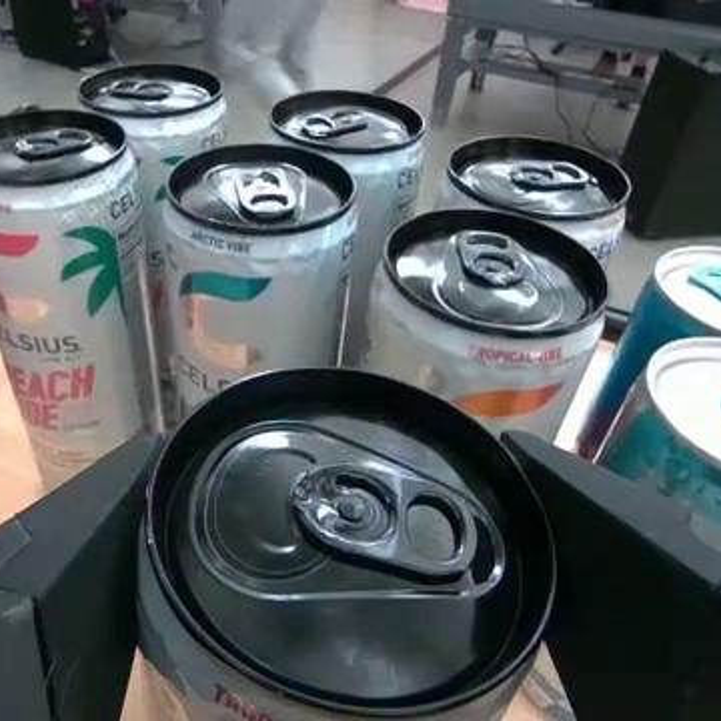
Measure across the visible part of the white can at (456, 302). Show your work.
Actual size ≈ 5.1 cm
Edge pixels: (384, 271), (590, 360)
Size in the image = √((590 − 384)² + (360 − 271)²) = 224 px
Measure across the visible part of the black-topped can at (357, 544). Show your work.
Actual size ≈ 5.4 cm
Edge pixels: (141, 544), (551, 544)
Size in the image = 551 − 141 = 410 px
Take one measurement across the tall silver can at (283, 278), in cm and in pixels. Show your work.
Actual size ≈ 5.1 cm
Edge pixels: (166, 283), (347, 276)
Size in the image = √((347 − 166)² + (283 − 276)²) = 181 px
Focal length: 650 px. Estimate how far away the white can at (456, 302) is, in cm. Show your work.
Distance from the camera = focal length × actual size ÷ size in the image = 650 × 5.1 ÷ 224 = 14.8 cm
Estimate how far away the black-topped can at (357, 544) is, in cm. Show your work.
Distance from the camera = focal length × actual size ÷ size in the image = 650 × 5.4 ÷ 410 = 8.6 cm
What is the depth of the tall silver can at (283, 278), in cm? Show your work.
Distance from the camera = focal length × actual size ÷ size in the image = 650 × 5.1 ÷ 181 = 18.3 cm
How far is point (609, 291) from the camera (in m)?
0.15
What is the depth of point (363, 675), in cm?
7.5
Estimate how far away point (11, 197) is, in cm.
18.5
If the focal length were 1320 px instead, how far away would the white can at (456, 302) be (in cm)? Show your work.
Distance from the camera = focal length × actual size ÷ size in the image = 1320 × 5.1 ÷ 224 = 30.1 cm
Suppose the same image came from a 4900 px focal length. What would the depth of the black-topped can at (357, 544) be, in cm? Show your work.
Distance from the camera = focal length × actual size ÷ size in the image = 4900 × 5.4 ÷ 410 = 64.5 cm
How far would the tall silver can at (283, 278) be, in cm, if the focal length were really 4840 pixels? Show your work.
Distance from the camera = focal length × actual size ÷ size in the image = 4840 × 5.1 ÷ 181 = 136.4 cm
